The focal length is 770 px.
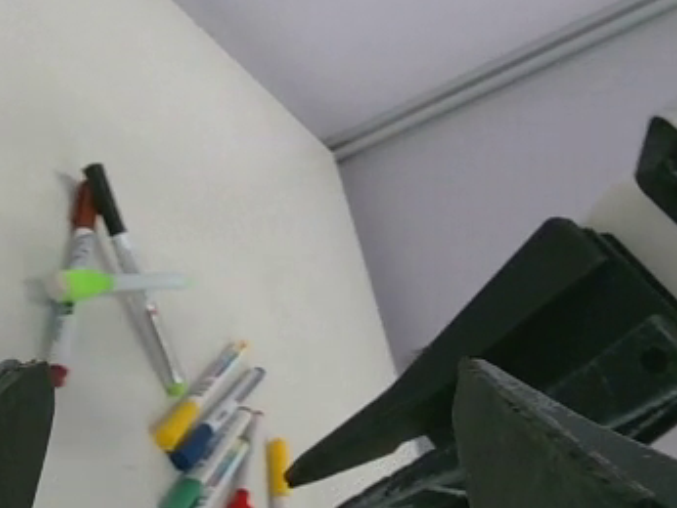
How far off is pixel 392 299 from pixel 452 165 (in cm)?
18.2

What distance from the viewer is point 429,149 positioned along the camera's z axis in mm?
987

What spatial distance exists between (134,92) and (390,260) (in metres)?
0.48

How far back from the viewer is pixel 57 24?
1.580ft

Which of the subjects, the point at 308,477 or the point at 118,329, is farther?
the point at 118,329

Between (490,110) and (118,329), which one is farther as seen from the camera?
(490,110)

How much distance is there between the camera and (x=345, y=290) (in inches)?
32.27

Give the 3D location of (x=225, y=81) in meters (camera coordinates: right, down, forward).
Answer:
(-0.108, -0.165, 0.731)

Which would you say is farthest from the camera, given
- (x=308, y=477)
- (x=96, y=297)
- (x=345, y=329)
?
(x=345, y=329)

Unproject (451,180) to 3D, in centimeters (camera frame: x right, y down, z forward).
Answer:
(13.4, -8.9, 96.3)

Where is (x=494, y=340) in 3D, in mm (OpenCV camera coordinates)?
(48, 28, 248)

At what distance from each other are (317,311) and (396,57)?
0.34 m

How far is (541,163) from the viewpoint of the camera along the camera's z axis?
3.028ft

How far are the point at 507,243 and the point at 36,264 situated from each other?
0.64 metres

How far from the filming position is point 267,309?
2.012 feet

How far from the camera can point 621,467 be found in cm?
9.4

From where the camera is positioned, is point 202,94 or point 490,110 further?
point 490,110

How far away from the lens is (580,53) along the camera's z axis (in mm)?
943

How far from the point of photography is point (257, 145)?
0.74 metres

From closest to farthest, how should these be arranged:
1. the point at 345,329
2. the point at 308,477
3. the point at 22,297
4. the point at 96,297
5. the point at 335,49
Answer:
the point at 308,477 → the point at 22,297 → the point at 96,297 → the point at 345,329 → the point at 335,49

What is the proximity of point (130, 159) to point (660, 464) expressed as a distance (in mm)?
453

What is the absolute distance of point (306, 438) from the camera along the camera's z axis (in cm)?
58.6

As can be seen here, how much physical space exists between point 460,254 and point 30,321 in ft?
2.11
